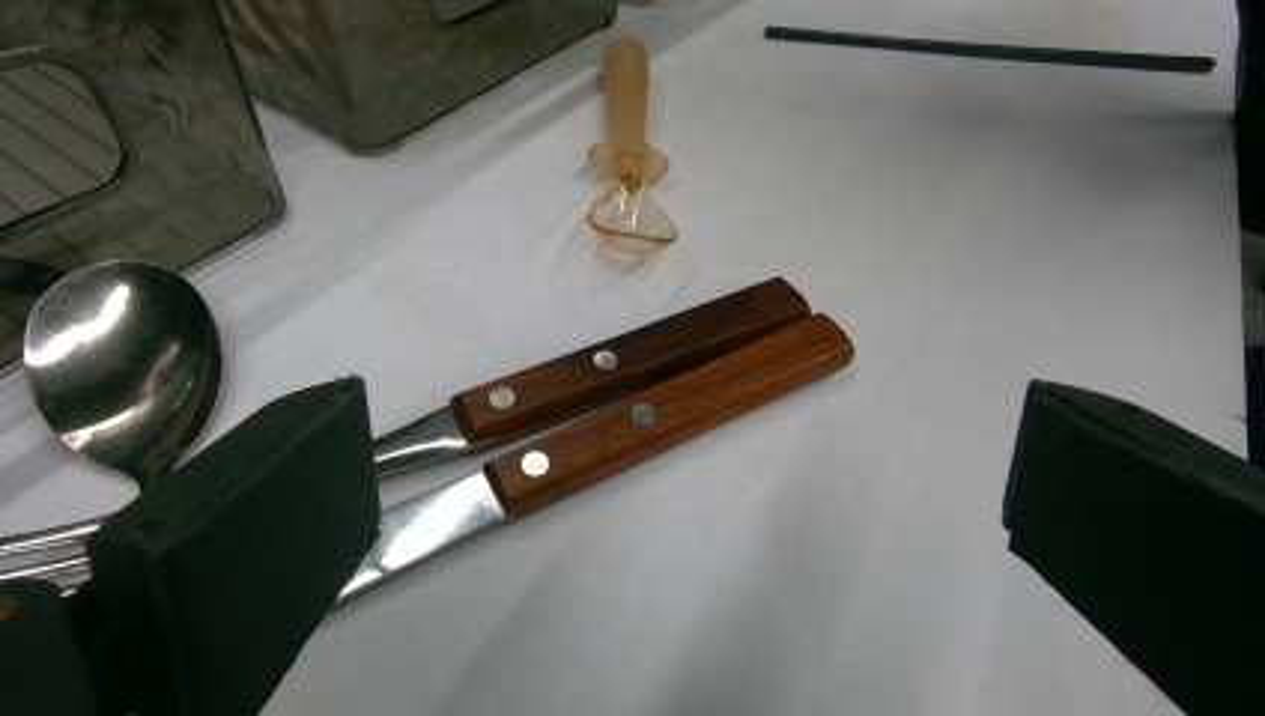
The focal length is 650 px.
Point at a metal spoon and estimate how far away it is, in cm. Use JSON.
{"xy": [120, 359], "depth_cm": 14.0}
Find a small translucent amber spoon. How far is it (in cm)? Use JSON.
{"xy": [631, 222], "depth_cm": 20.6}
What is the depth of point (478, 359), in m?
0.167
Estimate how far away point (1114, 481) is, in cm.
6.8
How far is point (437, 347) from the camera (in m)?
0.168
